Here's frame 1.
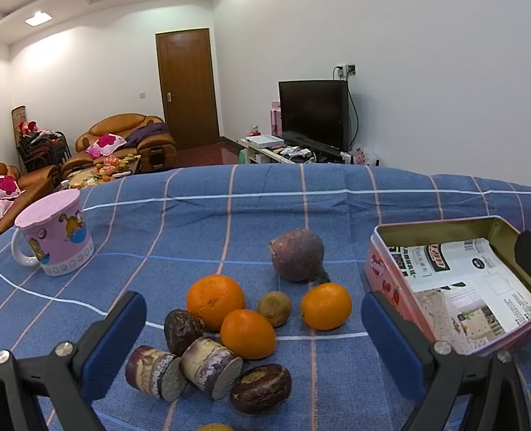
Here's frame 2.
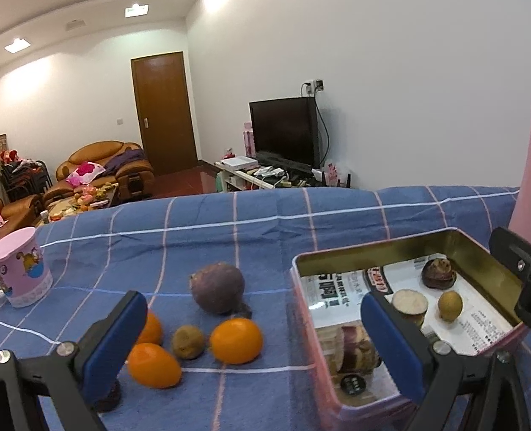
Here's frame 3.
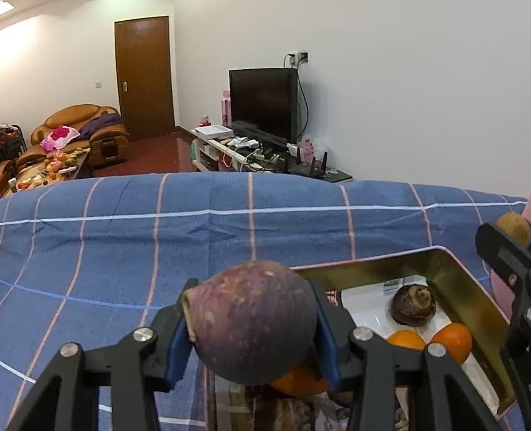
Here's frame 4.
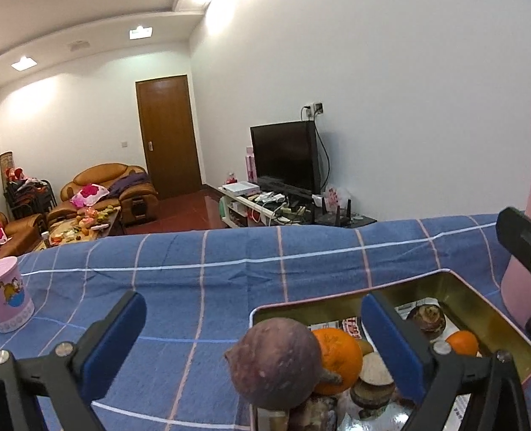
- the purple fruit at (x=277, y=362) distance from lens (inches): 4.0
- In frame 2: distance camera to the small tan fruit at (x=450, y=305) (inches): 6.8
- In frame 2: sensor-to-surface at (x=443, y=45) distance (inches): 28.3
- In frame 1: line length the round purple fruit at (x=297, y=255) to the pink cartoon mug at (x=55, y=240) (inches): 10.6
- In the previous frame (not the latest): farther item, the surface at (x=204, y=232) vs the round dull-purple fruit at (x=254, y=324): surface at (x=204, y=232)
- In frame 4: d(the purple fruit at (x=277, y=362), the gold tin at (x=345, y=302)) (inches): 4.9
